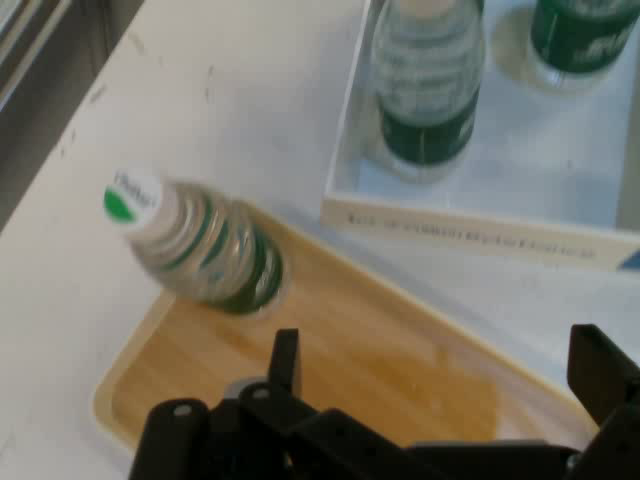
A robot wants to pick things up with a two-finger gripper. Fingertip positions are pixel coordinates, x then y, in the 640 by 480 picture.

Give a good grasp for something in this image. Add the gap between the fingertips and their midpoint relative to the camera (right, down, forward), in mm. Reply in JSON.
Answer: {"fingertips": [[94, 263], [238, 201]], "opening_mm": 76, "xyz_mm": [-73, -3, 287]}

